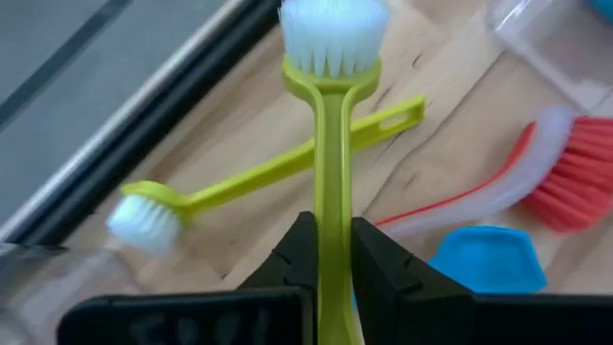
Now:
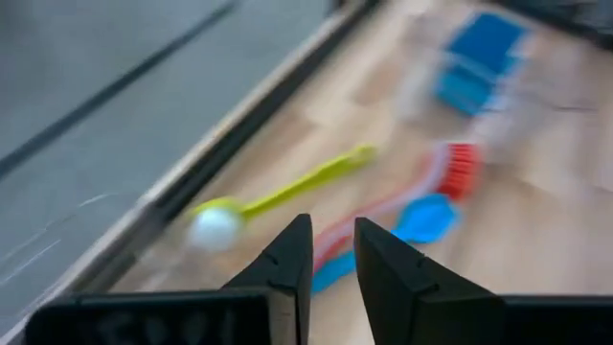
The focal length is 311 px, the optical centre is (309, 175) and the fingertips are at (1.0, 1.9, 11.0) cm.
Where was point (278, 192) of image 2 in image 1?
[244, 176]
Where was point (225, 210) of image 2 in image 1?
[158, 201]
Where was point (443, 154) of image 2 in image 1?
[557, 136]
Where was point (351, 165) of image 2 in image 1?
[386, 131]
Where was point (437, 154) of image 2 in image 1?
[544, 133]
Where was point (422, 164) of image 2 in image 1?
[516, 145]
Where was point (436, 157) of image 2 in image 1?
[541, 138]
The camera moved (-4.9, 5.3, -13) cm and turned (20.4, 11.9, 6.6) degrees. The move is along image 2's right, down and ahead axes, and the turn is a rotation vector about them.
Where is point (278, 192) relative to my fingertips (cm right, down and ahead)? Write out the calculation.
Match in image 1: (244, 176)
Lens distortion: small
With the camera's turn undone = (244, 176) rotated by (-20.4, -11.9, -6.6) degrees = (172, 309)
Parallax in y = 309 - 192 = 117 px
Pixels from centre = 309 - 175 = 134 px
Depth = (focal length * move down - pixels from centre * move ahead) / parallax = (311 * 5.3 - 134 * (-13)) / 117 = (1648.3 - (-1742)) / 117 = 3390.3 / 117 = 29.0 cm
Right of the camera = (x - centre x) * depth / focal length = (278 - 309) * 29.0 / 311 = -2.9 cm
Down from the camera = (y - centre y) * depth / focal length = (192 - 175) * 29.0 / 311 = 1.6 cm
Offset = (right, down, depth) - fingertips = (-2.9, 1.6, 29.0) - (1.0, 1.9, 11.0) = (-3.9, -0.3, 18.0) cm
Between the fingers? no
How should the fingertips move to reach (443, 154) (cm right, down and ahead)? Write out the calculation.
Match in image 1: (557, 136)
Lens distortion: small
With the camera's turn undone = (557, 136) rotated by (-20.4, -11.9, -6.6) degrees = (467, 224)
Parallax in y = 224 - 154 = 70 px
Pixels from centre = 224 - 175 = 49 px
Depth = (focal length * move down - pixels from centre * move ahead) / parallax = (311 * 5.3 - 49 * (-13)) / 70 = (1648.3 - (-637)) / 70 = 2285.3 / 70 = 32.6 cm
Right of the camera = (x - centre x) * depth / focal length = (443 - 309) * 32.6 / 311 = 14.0 cm
Down from the camera = (y - centre y) * depth / focal length = (154 - 175) * 32.6 / 311 = -2.2 cm
Offset = (right, down, depth) - fingertips = (14.0, -2.2, 32.6) - (1.0, 1.9, 11.0) = (13.0, -4.1, 21.6) cm
Between the fingers? no
